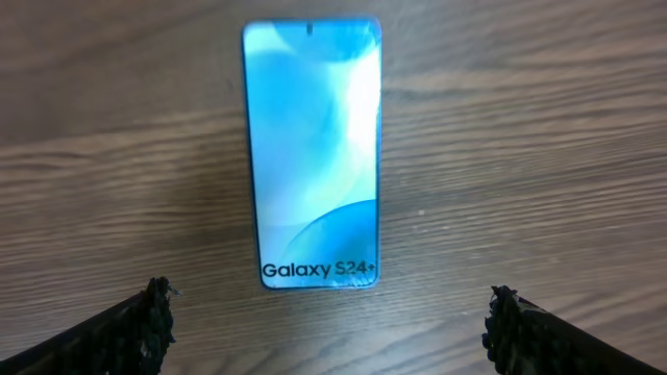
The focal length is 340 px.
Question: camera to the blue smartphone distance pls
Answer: about 18.7 cm

